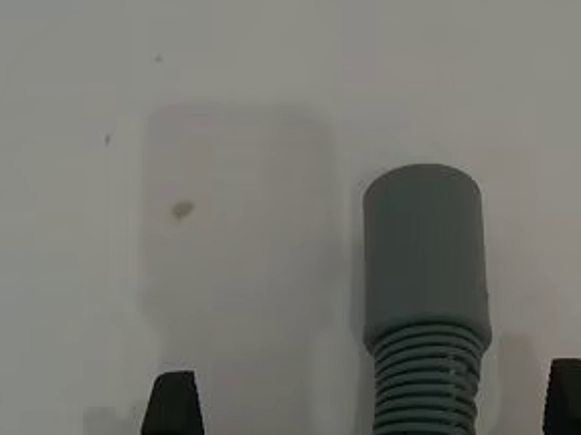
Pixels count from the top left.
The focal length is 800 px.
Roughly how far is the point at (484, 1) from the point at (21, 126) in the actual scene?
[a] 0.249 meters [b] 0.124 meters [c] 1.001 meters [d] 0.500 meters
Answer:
b
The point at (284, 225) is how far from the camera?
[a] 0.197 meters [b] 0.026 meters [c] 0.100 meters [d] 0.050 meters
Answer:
a
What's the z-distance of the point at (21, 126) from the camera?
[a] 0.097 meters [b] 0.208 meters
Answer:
b
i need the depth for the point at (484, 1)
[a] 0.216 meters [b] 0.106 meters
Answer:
a
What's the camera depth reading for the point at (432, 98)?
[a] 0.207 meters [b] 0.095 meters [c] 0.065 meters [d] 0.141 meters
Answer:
a
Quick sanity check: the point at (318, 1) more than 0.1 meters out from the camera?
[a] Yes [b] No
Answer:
a
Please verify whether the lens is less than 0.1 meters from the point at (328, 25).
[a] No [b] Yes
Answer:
a
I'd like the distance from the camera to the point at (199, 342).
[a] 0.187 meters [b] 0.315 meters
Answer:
a
